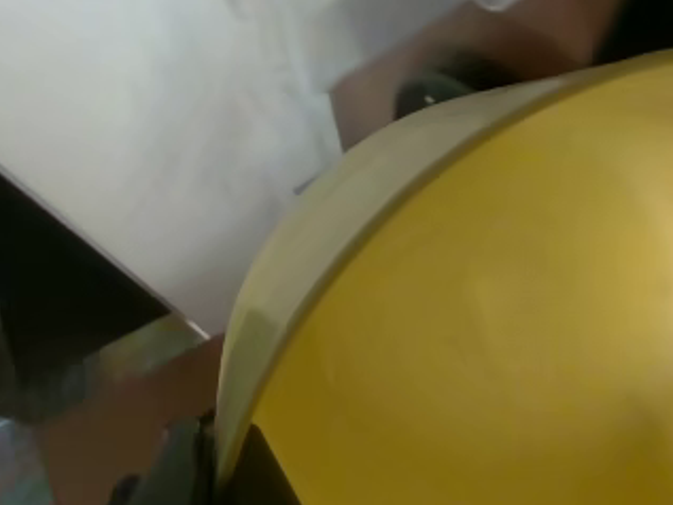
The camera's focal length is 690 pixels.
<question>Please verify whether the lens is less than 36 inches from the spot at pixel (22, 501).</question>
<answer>no</answer>
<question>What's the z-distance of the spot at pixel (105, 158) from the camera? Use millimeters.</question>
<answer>749 millimeters</answer>
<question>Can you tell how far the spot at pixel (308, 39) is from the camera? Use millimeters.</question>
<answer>306 millimeters</answer>
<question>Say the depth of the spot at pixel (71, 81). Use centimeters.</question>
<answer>62.6 centimeters</answer>
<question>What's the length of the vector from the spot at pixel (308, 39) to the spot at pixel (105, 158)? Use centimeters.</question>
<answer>50.9 centimeters</answer>
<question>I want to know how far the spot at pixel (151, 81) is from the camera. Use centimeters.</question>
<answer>68.5 centimeters</answer>
